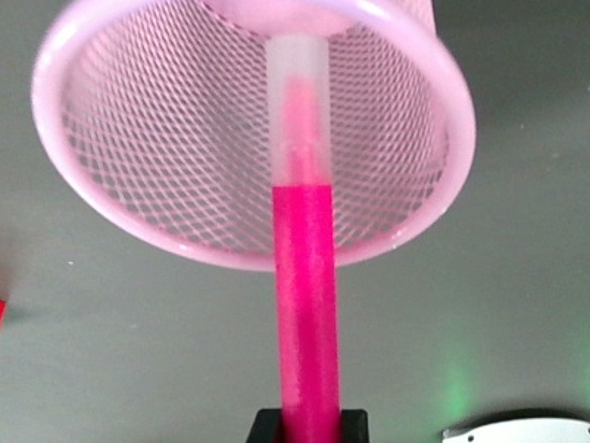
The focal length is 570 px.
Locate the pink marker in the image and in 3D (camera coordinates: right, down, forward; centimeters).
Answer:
(308, 334), at (0.3, 2.7, 13.4)

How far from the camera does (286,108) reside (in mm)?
133

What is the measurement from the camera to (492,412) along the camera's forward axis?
0.551 m

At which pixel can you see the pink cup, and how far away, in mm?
(168, 136), 162 mm

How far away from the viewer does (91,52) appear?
0.419 ft

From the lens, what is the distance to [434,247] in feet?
1.041

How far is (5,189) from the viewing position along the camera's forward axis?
0.297m

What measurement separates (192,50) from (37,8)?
7.0 cm

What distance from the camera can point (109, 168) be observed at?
142mm

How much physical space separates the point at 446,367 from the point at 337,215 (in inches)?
13.75

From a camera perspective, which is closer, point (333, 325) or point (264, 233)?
point (333, 325)

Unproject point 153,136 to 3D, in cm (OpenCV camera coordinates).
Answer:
(-3.7, -2.3, 15.8)

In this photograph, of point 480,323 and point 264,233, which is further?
point 480,323

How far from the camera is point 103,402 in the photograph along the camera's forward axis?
570mm

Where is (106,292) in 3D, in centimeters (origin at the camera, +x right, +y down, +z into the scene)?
(-12.1, 4.6, 38.1)

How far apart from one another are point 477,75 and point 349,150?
0.095 m

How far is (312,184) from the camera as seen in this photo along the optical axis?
5.22 inches

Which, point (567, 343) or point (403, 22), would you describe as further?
point (567, 343)

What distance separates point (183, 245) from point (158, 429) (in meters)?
0.550
